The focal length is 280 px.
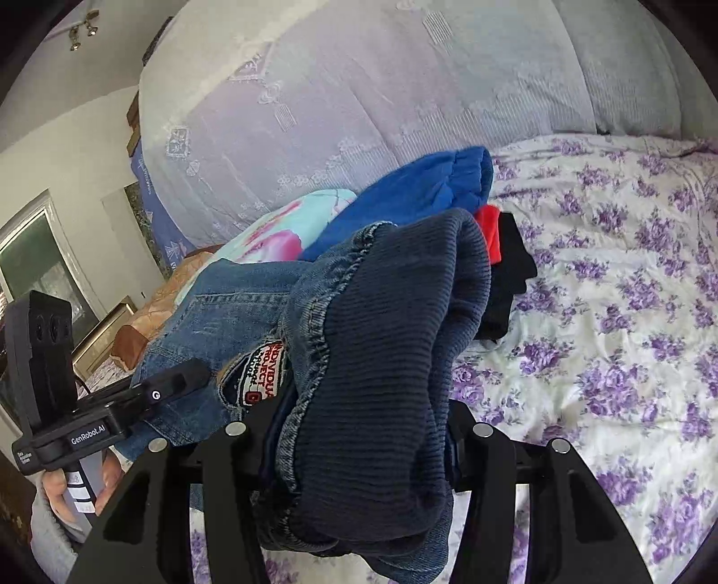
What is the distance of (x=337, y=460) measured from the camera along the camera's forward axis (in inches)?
2.84

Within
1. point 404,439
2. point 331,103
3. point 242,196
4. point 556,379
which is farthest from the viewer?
point 242,196

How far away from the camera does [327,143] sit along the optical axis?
589mm

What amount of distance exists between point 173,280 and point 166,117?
0.642 m

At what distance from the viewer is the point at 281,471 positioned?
0.075 meters

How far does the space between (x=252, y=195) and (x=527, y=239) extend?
781mm

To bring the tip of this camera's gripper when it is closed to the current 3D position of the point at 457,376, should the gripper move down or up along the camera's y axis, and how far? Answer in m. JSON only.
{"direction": "down", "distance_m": 0.030}

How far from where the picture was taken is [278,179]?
0.711 meters

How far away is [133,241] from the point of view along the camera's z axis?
1.296 metres

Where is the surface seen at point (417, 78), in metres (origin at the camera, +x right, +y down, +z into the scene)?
(0.112, -0.447, 0.397)

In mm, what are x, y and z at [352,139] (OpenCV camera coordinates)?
(-18, -388, 561)

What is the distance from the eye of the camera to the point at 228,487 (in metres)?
0.053

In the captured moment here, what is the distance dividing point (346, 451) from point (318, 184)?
2.336 feet

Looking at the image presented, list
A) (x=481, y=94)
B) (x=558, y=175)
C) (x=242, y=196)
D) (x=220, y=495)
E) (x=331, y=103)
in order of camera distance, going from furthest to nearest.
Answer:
1. (x=242, y=196)
2. (x=331, y=103)
3. (x=481, y=94)
4. (x=558, y=175)
5. (x=220, y=495)

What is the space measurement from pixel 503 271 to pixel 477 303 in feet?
0.555

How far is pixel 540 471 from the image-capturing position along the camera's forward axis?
0.061 m

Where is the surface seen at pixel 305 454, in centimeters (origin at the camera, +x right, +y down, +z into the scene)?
(-1.7, 4.6, 7.6)

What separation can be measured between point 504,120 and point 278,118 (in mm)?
544

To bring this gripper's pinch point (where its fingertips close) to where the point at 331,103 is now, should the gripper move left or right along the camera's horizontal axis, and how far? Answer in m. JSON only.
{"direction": "left", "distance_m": 0.069}

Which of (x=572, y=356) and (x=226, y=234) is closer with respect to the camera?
(x=572, y=356)

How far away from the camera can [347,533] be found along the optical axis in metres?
0.060

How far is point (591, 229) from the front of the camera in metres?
0.286

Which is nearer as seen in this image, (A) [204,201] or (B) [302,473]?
(B) [302,473]

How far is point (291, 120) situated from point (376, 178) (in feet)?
0.901

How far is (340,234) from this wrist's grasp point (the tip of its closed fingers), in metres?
0.206

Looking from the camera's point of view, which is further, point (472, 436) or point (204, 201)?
point (204, 201)

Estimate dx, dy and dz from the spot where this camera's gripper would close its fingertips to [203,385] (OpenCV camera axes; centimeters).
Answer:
(-10.7, 1.7, 3.0)
